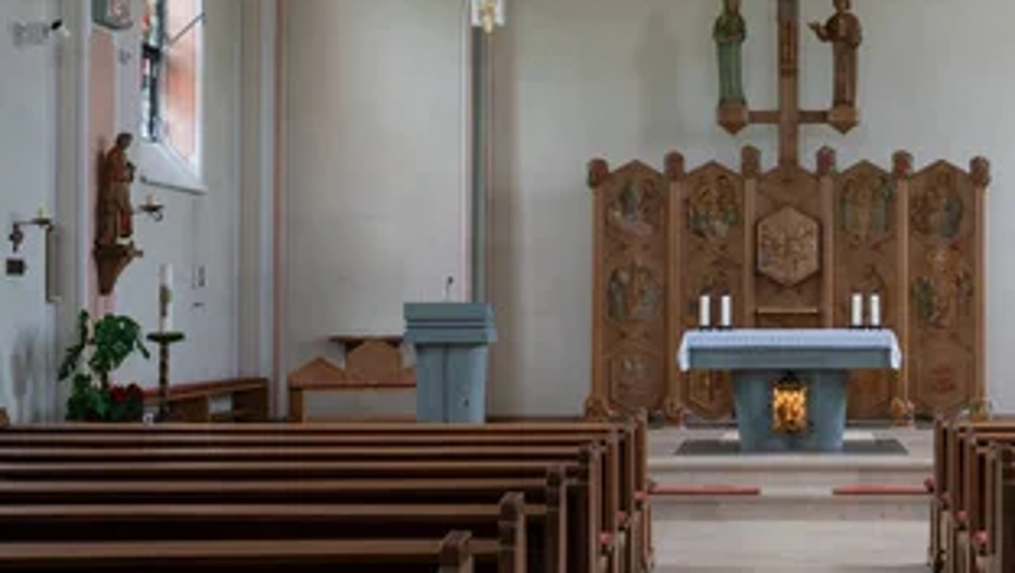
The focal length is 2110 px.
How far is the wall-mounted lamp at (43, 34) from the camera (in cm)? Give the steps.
Edge pixels: (11, 35), (69, 30)
Actual span ≈ 35.6 cm
Span in pixels = √((69 - 11)² + (35 - 30)²) = 58 px
Depth = focal length · actual span / span in pixels = 2110 · 35.6 / 58 = 1295.1 cm
